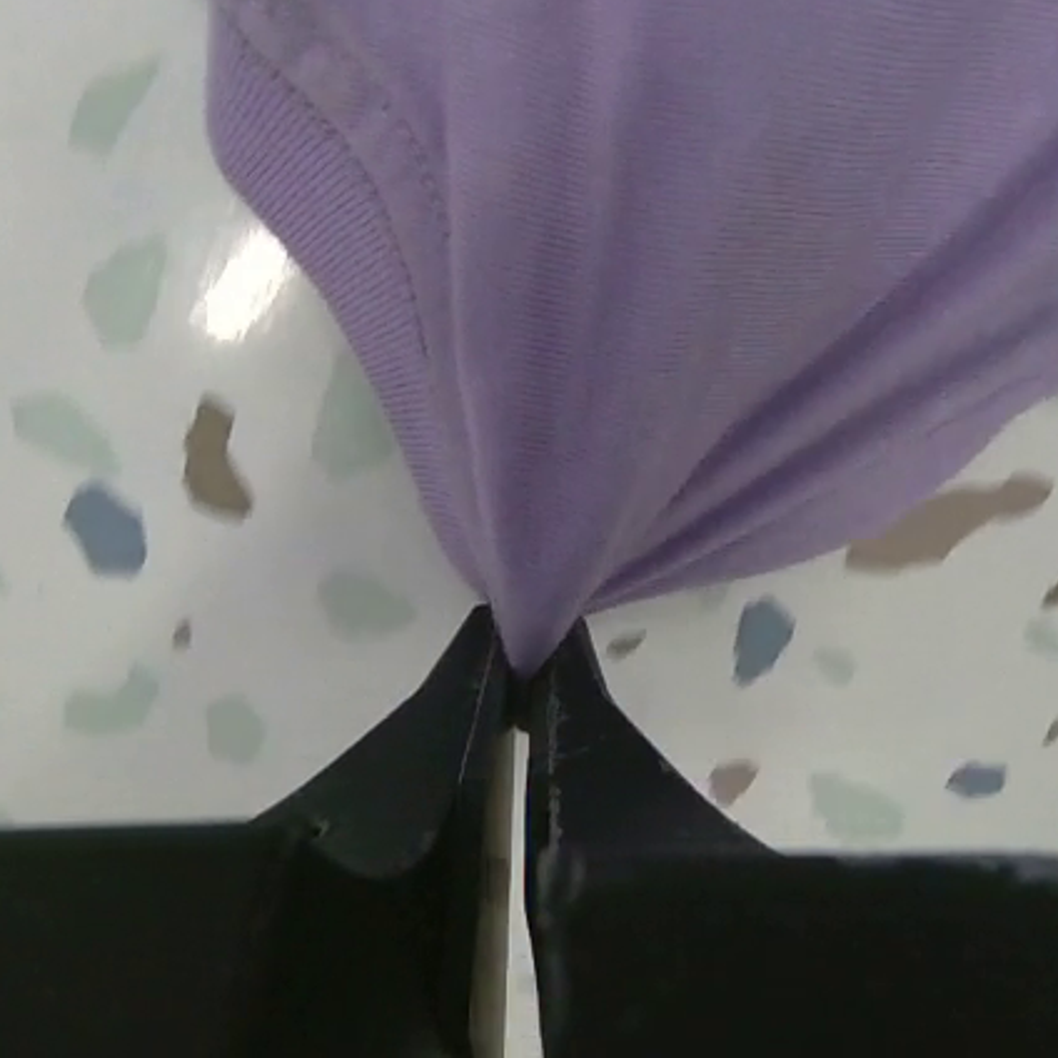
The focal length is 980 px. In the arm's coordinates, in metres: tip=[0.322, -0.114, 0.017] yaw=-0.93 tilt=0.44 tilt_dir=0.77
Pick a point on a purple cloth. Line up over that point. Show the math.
Purple cloth: pixel (702, 190)
Going straight down, the gripper lands at: (533, 604)
Offset right in the image ≈ 0.023 m
Offset up in the image ≈ 0.064 m
Image right, in the arm's axes = (cos(yaw), sin(yaw)) = (cos(-0.93), sin(-0.93)) = (0.598, -0.802)
Image up, in the arm's axes = (-sin(yaw), cos(yaw)) = (0.802, 0.598)
Move = offset right · image right + offset up · image up = 0.023 · (0.598, -0.802) + 0.064 · (0.802, 0.598) = (0.065, 0.020) m
Target = tip + move = (0.322, -0.114) + (0.065, 0.020) = (0.387, -0.094) m
Length of the move = √(0.065² + 0.020²) = 0.068 m
Already lined up (within 0.02 m)? 0.068 ≥ 0.02, so no
